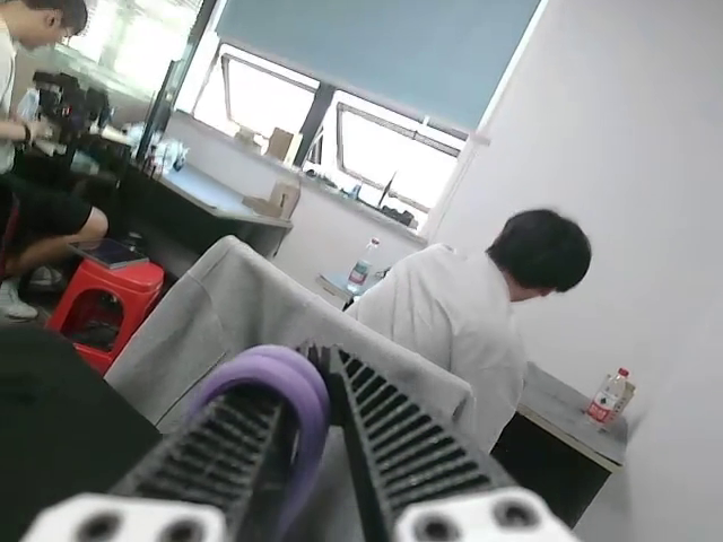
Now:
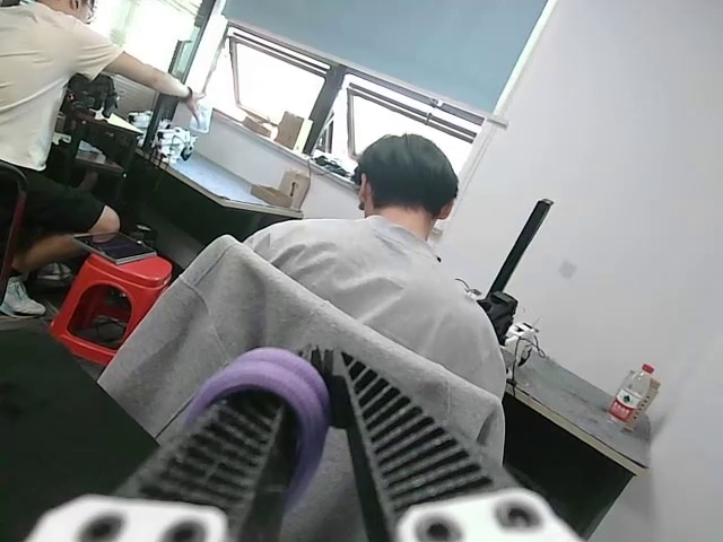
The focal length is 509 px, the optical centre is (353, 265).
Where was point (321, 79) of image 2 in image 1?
[311, 95]
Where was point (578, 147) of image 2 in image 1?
[557, 162]
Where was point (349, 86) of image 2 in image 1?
[338, 103]
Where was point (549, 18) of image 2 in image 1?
[528, 40]
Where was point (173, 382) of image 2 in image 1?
[176, 370]
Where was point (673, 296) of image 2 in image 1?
[647, 303]
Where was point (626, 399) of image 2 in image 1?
[603, 401]
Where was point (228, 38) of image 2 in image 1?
[220, 57]
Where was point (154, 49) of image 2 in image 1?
[148, 67]
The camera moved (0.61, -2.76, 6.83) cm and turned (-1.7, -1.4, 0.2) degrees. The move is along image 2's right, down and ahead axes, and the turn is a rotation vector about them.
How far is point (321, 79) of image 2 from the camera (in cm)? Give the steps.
In image 1: (311, 95)
Lens distortion: small
Corrected for the turn = (311, 95) rotated by (1.7, 1.4, -0.2) degrees = (323, 78)
Shift in x = 323 - 321 = 2 px, too small to triangulate
Depth: about 289.9 cm
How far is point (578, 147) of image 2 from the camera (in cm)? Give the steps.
In image 1: (557, 162)
Lens distortion: small
Corrected for the turn = (557, 162) rotated by (1.7, 1.4, -0.2) degrees = (573, 144)
Shift in x = 573 - 578 = -5 px, too small to triangulate
Depth: about 208.6 cm
